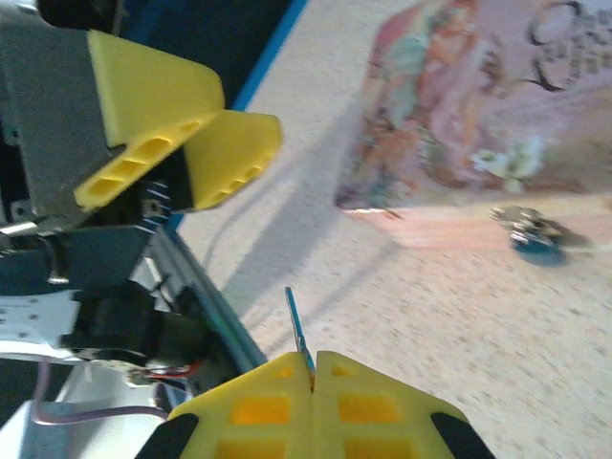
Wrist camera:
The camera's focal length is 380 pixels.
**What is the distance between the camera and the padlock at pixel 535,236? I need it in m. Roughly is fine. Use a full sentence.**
The camera sees the padlock at pixel 535,236 at a depth of 0.20 metres.

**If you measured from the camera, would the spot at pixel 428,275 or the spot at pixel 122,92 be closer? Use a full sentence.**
Comparing the spot at pixel 428,275 with the spot at pixel 122,92, the nearer to the camera is the spot at pixel 122,92.

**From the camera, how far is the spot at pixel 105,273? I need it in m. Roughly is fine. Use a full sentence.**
In camera coordinates, the spot at pixel 105,273 has a depth of 0.71 metres.

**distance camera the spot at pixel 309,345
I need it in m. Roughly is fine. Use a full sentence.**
The camera depth at the spot at pixel 309,345 is 0.36 metres.

